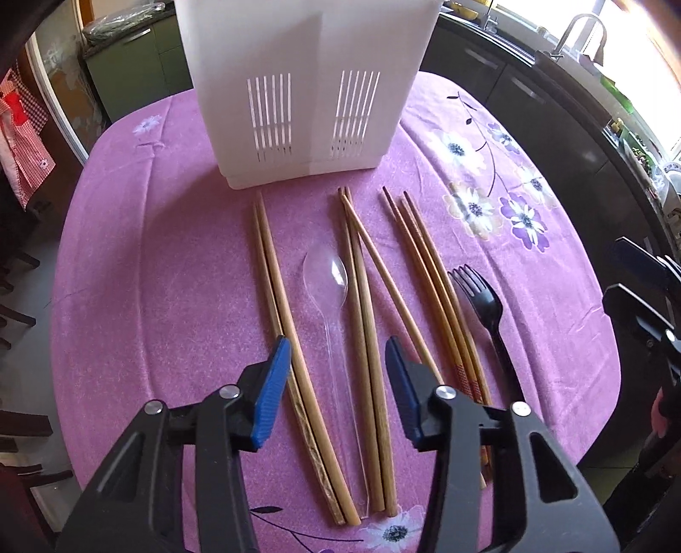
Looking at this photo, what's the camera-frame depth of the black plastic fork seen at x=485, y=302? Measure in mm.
About 165 millimeters from the camera.

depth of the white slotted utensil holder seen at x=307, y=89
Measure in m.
Its depth is about 0.122 meters.

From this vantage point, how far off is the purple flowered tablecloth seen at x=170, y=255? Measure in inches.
Roughly 6.4 inches.

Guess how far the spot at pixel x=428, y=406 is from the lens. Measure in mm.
I'd say 73 millimeters.

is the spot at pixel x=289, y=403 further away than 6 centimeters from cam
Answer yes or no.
Yes

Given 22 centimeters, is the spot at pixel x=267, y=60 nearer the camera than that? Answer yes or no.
Yes

